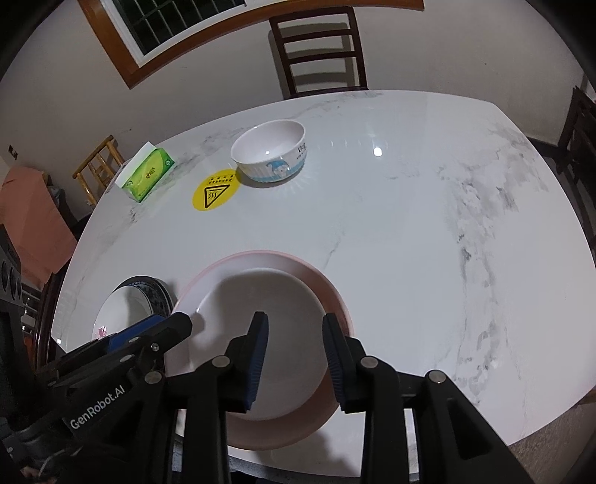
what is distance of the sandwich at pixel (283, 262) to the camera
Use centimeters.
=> I don't see the sandwich anywhere in the frame.
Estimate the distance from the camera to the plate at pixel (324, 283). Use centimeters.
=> In camera coordinates, the plate at pixel (324, 283) has a depth of 14.7 cm.
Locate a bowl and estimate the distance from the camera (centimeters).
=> (287, 309), 15.9 cm
